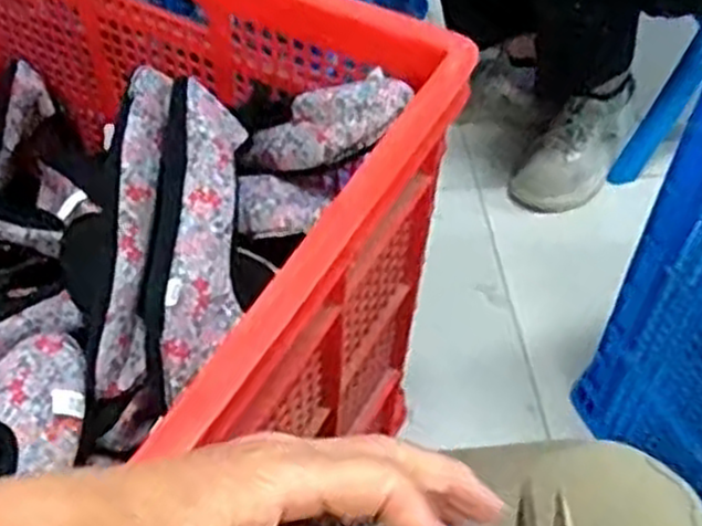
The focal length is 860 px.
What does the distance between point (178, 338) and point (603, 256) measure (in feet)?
3.026

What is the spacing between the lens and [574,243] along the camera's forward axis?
1.370m

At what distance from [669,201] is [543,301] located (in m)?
0.540

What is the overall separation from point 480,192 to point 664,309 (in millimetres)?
530

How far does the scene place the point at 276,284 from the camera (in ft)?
1.685

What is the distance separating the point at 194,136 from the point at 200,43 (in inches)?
8.63

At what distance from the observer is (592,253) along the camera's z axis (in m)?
1.366

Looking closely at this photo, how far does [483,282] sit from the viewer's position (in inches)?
48.61

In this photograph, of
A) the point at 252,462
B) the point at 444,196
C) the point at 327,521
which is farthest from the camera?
the point at 444,196

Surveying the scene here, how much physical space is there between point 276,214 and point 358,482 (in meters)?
0.404

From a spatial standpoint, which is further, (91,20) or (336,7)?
(91,20)

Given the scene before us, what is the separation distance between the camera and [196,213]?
63.4 cm

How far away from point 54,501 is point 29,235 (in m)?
0.668

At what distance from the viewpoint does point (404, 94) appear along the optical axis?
655mm

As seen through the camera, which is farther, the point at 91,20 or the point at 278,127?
the point at 91,20

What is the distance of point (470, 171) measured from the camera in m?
1.412

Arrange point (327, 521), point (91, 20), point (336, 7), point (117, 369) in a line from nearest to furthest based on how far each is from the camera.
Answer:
point (327, 521) < point (117, 369) < point (336, 7) < point (91, 20)

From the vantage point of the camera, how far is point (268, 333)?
49.6 centimetres

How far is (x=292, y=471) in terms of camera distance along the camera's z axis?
27.5cm

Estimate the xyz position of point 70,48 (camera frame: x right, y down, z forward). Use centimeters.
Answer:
(-33.4, -25.6, 101.4)

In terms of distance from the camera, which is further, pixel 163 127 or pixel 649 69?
pixel 649 69

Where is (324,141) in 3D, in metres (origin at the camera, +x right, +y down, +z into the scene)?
(-0.021, -0.092, 0.659)

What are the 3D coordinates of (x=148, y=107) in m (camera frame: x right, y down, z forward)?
(-0.165, -0.126, 0.695)
